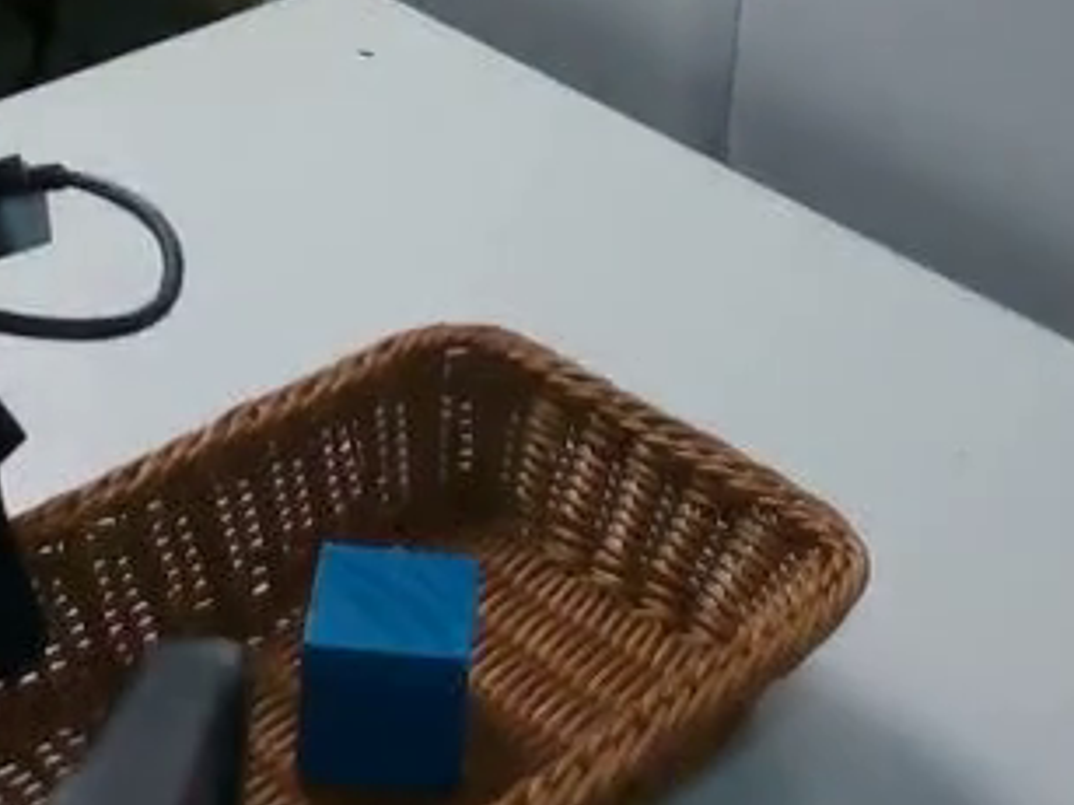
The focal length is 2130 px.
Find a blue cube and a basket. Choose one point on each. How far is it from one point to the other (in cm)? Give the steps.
Blue cube: at (390, 631), depth ≈ 64.2 cm
Basket: at (662, 579), depth ≈ 72.4 cm
Gap in the image plane ≈ 9.5 cm
Depth gap = 72.4 − 64.2 = 8.2 cm
Total distance = √(gap in the image plane² + depth gap²) = √(9.5² + 8.2²) = 12.5 cm
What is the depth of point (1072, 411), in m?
0.846
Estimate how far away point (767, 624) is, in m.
0.643
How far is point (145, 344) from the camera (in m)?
0.888
